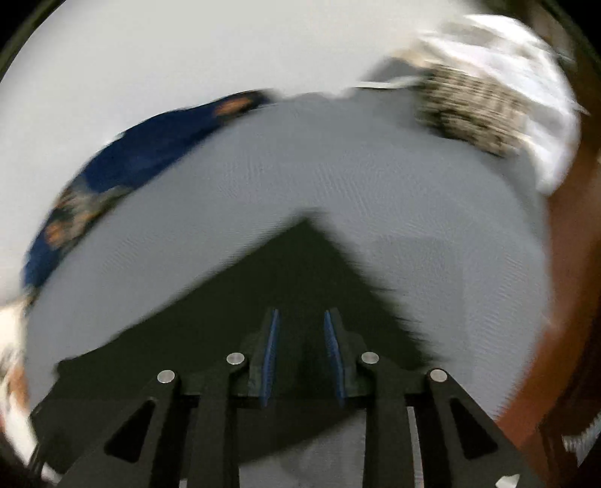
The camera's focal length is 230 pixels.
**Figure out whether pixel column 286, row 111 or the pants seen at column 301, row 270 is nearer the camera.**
I'd say the pants seen at column 301, row 270.

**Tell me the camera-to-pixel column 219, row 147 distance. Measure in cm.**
Roughly 37.5 centimeters from the viewpoint.

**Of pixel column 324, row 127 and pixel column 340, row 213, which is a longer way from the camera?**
Pixel column 324, row 127 is the more distant one.

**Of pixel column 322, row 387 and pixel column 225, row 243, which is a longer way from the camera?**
That's pixel column 225, row 243.

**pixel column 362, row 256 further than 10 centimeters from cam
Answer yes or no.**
Yes

